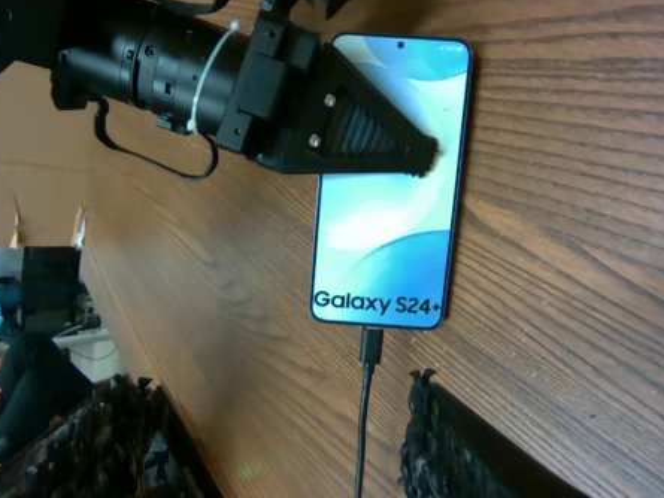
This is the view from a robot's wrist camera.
How far forward, along the gripper's axis, is the phone from the tips of the jaws?
Answer: About 17.4 cm.
how much to nudge the hand left or right for the phone
Answer: It's 5.6 cm to the right.
